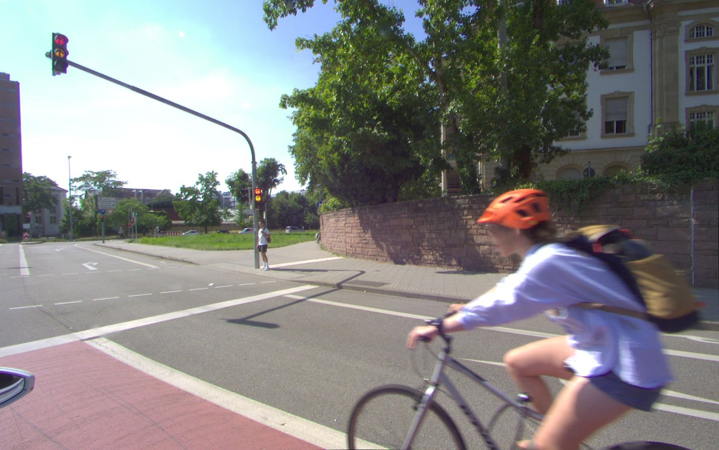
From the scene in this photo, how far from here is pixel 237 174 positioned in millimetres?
54597

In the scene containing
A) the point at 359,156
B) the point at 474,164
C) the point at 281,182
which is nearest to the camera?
the point at 474,164

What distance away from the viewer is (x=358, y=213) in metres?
17.2

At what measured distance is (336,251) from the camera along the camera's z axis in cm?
2003

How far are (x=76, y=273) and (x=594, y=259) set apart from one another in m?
16.7

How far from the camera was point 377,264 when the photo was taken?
47.9 ft

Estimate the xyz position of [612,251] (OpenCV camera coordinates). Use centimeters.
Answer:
(95, 7, 138)

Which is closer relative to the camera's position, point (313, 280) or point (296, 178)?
point (313, 280)

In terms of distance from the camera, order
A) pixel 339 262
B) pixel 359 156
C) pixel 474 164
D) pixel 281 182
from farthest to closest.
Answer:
pixel 281 182 > pixel 339 262 > pixel 359 156 > pixel 474 164

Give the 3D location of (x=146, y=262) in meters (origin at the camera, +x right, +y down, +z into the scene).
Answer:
(-10.45, 1.45, 17.99)

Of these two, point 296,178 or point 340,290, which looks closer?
point 340,290

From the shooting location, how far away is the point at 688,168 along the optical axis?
27.5 ft

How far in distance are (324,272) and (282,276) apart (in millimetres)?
1458

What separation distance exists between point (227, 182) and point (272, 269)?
43254 millimetres

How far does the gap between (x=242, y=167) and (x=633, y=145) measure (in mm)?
46557

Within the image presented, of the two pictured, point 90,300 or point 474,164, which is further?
point 474,164

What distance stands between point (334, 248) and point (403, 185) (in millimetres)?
6049

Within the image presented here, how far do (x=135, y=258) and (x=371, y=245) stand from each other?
1396 cm

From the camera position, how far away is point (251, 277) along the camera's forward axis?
12455 mm

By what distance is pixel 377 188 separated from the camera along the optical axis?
50.0 feet

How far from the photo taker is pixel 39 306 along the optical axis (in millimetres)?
7563

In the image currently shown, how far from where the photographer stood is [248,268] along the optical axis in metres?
15.1

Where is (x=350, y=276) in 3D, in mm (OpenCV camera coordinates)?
(-307, 1335, 11502)
